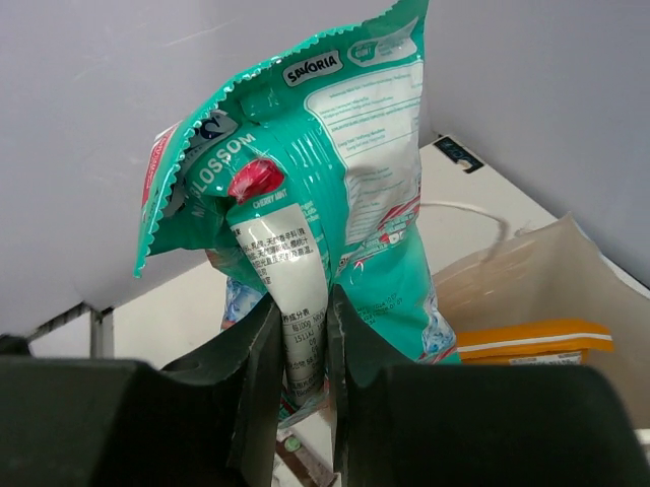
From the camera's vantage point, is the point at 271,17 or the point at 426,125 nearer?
the point at 271,17

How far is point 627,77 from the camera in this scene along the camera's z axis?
0.378 metres

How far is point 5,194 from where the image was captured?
1.858 feet

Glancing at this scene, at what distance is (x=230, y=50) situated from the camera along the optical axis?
55.6 cm

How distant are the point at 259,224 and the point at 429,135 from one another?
74.2cm

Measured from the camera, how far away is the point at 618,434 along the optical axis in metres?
0.031

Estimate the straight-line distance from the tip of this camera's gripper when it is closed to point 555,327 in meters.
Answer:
0.172

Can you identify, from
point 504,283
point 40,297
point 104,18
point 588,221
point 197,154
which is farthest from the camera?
point 40,297

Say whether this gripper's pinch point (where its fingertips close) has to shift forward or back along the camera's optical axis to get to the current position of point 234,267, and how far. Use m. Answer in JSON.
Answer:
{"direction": "back", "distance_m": 0.020}

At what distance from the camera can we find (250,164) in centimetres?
10.9

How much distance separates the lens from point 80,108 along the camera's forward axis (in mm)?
533

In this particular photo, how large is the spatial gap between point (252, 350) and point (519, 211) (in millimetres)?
595

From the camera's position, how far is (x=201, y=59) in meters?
0.549

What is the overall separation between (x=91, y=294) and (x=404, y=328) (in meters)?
0.741

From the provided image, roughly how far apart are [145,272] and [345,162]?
720 mm

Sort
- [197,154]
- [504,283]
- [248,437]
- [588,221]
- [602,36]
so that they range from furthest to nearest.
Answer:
[588,221] → [602,36] → [504,283] → [197,154] → [248,437]

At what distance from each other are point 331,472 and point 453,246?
1.130ft

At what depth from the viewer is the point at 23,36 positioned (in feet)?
1.519

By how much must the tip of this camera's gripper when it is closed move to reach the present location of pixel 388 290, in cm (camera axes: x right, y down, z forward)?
(3.1, -0.1, 0.5)

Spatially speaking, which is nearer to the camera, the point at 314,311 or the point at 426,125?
the point at 314,311

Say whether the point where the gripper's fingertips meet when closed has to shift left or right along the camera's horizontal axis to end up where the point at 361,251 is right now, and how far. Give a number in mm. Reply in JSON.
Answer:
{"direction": "right", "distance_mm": 19}

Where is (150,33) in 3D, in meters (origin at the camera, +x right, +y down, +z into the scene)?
(-0.226, -0.279, 0.509)

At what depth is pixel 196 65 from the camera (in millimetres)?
552

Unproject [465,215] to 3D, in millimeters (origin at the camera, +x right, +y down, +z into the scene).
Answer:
(217, -53, 614)

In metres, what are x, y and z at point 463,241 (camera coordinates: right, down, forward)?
(0.204, -0.011, 0.586)

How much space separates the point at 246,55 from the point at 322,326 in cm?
55.1
